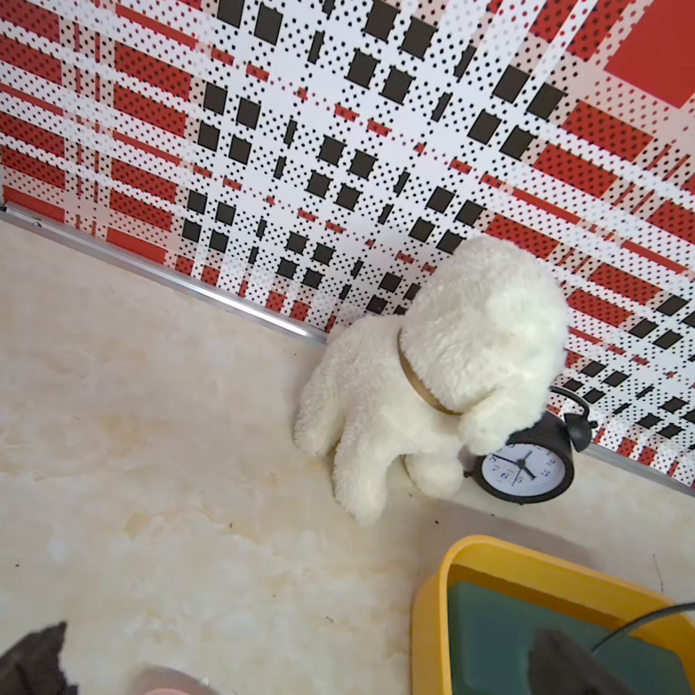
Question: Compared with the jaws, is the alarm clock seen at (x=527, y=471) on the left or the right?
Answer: right

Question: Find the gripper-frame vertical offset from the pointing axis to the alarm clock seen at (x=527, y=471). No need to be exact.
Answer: down: 0.20 m

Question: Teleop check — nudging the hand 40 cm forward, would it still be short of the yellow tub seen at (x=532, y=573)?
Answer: no

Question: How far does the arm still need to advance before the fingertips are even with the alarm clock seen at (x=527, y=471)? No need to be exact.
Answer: 0.32 m

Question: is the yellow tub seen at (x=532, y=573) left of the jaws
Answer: no

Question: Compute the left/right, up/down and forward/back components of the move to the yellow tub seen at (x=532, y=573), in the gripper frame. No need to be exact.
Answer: right: 0.19 m, down: 0.22 m, forward: 0.22 m

